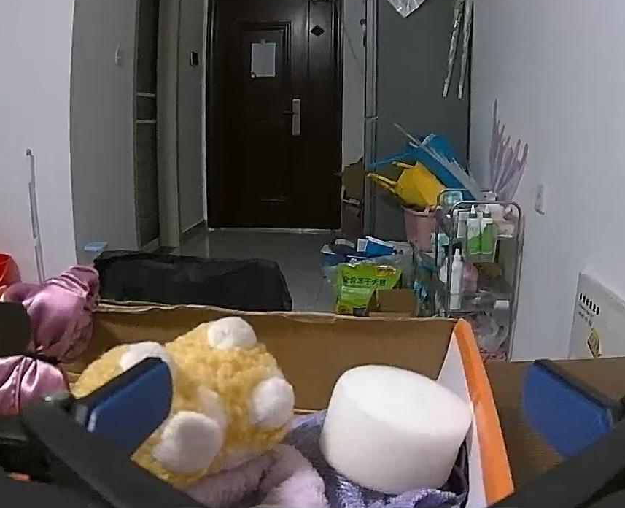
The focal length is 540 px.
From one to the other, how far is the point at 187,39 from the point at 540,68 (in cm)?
323.7

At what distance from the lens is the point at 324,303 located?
9.399ft

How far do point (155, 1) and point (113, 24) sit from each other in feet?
3.16

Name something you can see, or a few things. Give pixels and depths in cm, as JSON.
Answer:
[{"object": "white foam cylinder", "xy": [395, 427], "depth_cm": 20.4}, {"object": "lilac cloth", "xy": [275, 486], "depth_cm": 19.2}]

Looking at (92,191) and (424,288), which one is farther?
(92,191)

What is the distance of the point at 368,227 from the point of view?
291.8 centimetres

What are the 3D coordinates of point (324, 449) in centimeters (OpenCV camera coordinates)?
(0.4, 8.1, 21.6)

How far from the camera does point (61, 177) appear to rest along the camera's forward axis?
8.181ft

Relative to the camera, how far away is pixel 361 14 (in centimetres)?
427.9

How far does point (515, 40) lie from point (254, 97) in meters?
3.05

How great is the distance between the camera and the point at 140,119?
3.47m

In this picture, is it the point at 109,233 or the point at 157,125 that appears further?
the point at 157,125

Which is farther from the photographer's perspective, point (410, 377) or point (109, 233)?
point (109, 233)

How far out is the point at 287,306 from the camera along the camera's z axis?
1.09 m

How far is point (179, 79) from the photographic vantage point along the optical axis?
3.90 m

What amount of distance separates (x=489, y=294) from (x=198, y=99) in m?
3.33

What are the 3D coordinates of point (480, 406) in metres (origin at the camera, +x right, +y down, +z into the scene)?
(0.069, 0.064, 0.212)

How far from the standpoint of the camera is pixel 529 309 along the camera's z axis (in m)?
1.68
